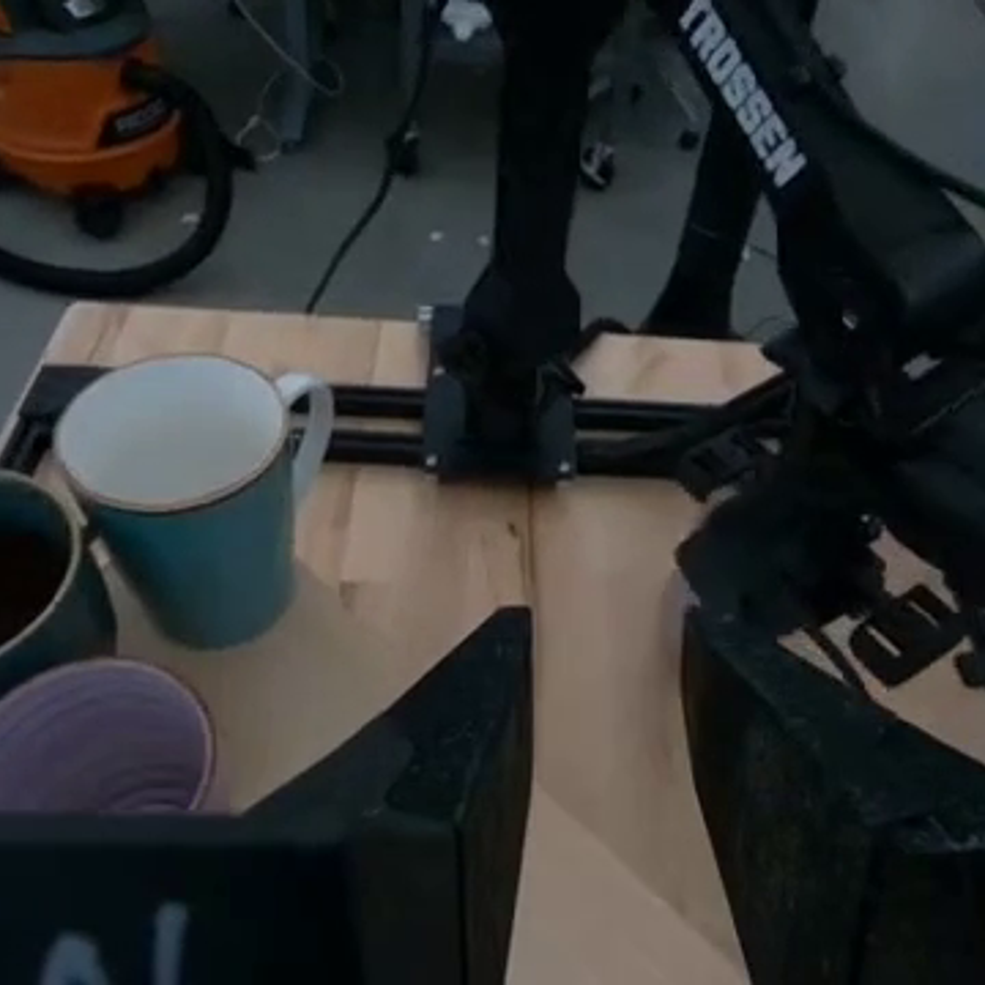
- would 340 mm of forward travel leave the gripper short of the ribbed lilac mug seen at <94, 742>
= no
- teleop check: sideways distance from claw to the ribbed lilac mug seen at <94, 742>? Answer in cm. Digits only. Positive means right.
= -18.3
